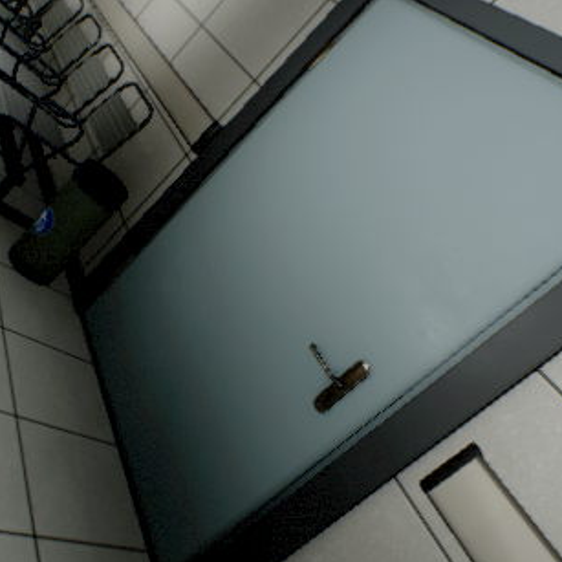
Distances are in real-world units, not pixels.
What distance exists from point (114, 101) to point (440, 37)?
204cm

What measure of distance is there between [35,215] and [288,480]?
8.11 ft

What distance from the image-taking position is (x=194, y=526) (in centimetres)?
199

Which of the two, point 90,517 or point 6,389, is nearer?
point 90,517

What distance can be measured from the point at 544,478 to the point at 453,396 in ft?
1.01

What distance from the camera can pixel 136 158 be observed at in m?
3.34

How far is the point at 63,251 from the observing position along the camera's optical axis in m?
2.85

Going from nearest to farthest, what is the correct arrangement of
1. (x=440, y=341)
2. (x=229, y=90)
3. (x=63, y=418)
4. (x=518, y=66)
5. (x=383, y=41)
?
(x=440, y=341) → (x=518, y=66) → (x=63, y=418) → (x=383, y=41) → (x=229, y=90)

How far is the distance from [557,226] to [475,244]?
23 cm

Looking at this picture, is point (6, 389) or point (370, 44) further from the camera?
point (370, 44)

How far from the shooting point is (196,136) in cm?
298

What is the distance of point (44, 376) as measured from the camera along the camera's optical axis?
238cm

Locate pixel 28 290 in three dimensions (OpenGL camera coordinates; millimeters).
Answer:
(-1251, -52, -2789)

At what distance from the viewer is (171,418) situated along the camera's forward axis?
2.29 metres

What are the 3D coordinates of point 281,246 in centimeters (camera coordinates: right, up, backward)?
(-1, 13, -235)

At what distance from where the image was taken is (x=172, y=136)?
10.5ft

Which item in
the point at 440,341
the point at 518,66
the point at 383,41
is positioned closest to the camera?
the point at 440,341

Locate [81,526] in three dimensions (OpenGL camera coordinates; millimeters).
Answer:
(-695, -853, -1904)

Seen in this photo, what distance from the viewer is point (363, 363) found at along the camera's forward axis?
6.21 feet

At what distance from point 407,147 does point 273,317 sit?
0.77 meters

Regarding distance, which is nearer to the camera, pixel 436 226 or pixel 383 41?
pixel 436 226

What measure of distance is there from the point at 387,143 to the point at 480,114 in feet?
1.09

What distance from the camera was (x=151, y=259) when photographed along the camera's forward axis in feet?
9.27
